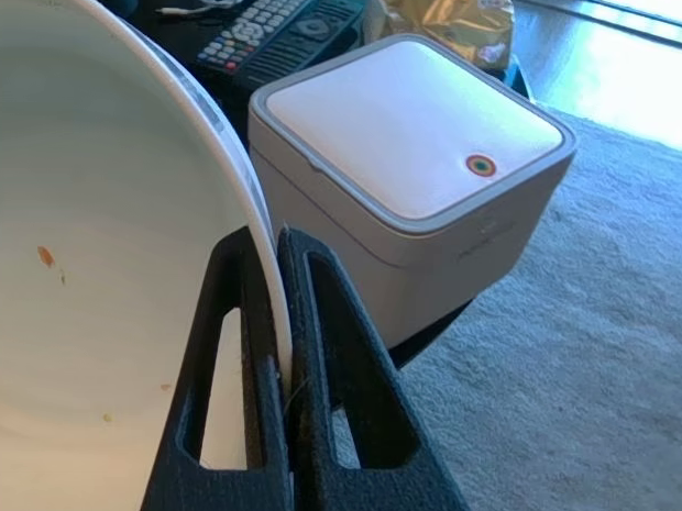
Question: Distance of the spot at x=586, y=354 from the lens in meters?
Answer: In this image, the depth of the spot at x=586, y=354 is roughly 1.072 metres.

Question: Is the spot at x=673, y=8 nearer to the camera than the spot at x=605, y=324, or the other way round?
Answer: Of the spot at x=605, y=324 and the spot at x=673, y=8, the lower depth value goes to the spot at x=605, y=324.

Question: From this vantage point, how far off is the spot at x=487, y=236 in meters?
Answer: In this image, the depth of the spot at x=487, y=236 is roughly 0.425 metres.

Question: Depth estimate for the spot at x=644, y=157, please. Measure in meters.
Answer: Relative to the camera, the spot at x=644, y=157 sits at a depth of 1.434 metres.

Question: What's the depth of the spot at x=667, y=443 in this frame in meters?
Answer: The distance between the lens and the spot at x=667, y=443 is 0.988 metres.

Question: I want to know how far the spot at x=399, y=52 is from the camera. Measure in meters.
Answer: The range from the camera to the spot at x=399, y=52 is 0.479 metres.

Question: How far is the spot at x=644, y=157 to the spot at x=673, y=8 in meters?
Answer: Between the spot at x=644, y=157 and the spot at x=673, y=8, the distance is 0.665 metres.

